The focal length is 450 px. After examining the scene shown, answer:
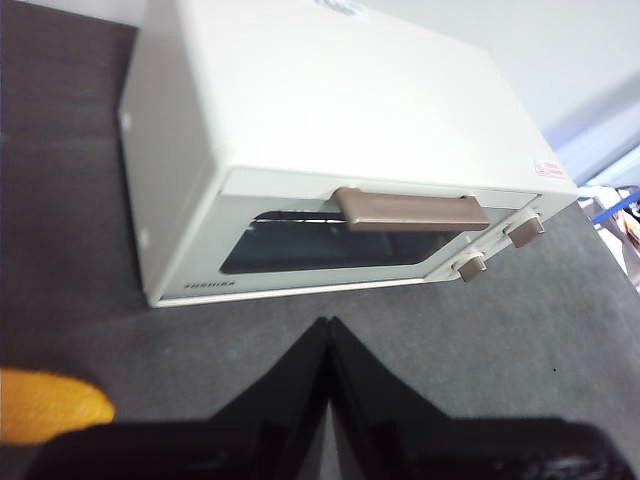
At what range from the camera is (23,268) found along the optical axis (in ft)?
1.164

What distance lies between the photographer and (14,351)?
32.0cm

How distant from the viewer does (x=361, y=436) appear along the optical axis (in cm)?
7.6

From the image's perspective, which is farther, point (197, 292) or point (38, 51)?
point (38, 51)

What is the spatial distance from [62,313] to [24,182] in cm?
12.8

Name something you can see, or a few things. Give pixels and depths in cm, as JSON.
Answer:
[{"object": "handle", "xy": [411, 208], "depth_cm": 31.5}, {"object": "oven", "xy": [331, 120], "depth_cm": 30.1}, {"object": "corn cob", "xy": [51, 404], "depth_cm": 28.2}]

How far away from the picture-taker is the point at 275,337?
1.403 ft

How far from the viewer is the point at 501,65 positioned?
0.869 meters

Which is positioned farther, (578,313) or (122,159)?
(578,313)

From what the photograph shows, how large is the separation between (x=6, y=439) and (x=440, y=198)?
32.4 centimetres

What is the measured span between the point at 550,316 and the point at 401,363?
0.306 m

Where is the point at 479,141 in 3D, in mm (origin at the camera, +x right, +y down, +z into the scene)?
(130, -85, 389)

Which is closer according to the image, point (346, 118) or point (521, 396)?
point (346, 118)

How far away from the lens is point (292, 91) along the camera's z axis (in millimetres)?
297

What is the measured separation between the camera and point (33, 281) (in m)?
0.353

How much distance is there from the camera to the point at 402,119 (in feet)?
1.141

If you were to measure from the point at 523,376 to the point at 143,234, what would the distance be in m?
0.472

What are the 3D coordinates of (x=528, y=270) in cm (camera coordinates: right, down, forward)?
(30.9, 4.6, 70.2)
